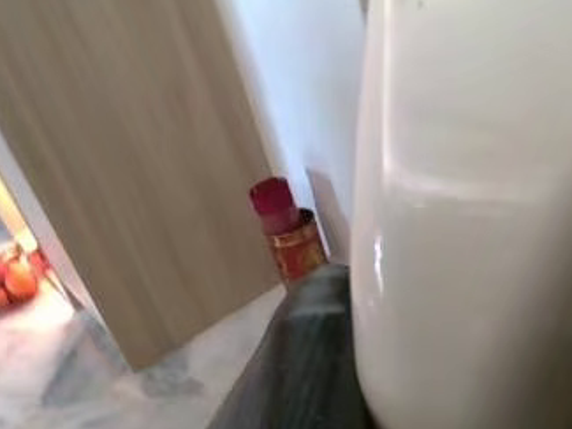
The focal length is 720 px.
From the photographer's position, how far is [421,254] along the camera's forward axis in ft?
0.184

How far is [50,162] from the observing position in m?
1.236

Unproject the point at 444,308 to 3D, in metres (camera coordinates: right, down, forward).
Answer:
(0.013, 0.007, 0.055)

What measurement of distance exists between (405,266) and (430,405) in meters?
0.012

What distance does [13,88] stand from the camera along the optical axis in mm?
1177

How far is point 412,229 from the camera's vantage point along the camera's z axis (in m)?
0.056

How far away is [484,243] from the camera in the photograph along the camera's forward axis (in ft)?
0.177

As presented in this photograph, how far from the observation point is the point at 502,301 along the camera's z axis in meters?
0.054

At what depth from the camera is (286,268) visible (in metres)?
1.316

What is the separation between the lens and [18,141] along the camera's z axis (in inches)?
47.29

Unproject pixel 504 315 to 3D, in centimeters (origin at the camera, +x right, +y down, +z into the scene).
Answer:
(1.7, 0.8, 5.4)
